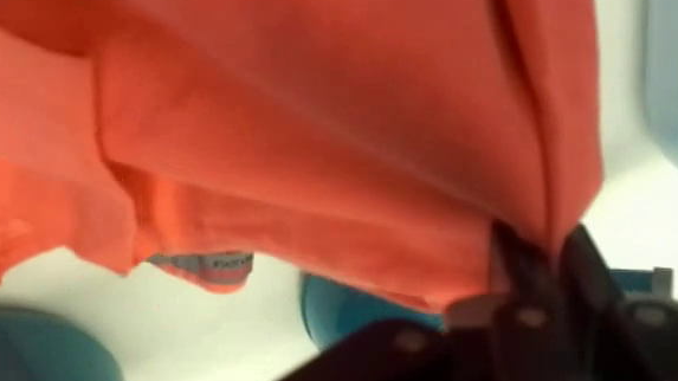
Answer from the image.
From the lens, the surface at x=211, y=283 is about 13.7 in away.
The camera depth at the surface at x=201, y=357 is 15.7 in.
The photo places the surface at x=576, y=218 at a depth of 6.1 in.
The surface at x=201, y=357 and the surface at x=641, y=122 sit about 9.1 in from each other.
